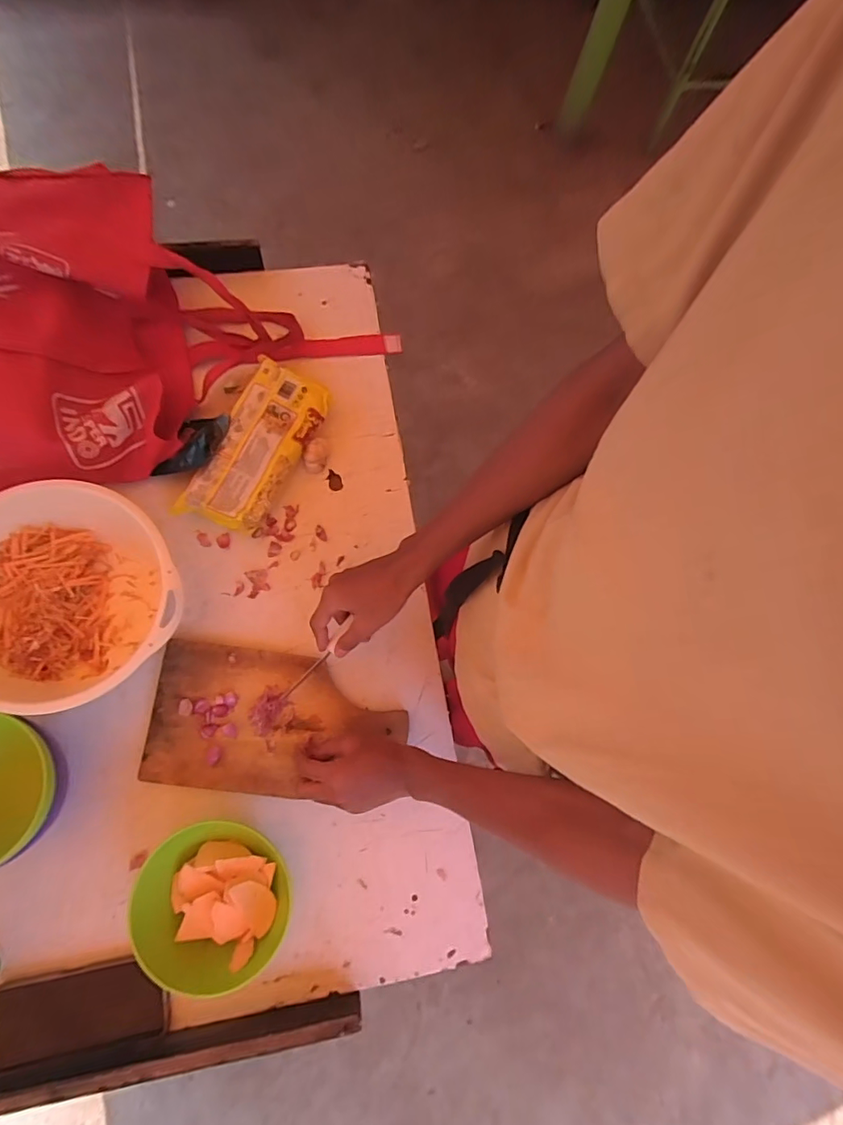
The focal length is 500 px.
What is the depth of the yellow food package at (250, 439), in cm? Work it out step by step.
Endpoints: (301, 373), (212, 522)
Physical size ≈ 22.4 cm
Size in the image = sqrt((301 - 212)^2 + (522 - 373)^2) = 174 px
Distance = focal length * physical size / size in the image = 500 * 22.4 / 174 = 64.4 cm
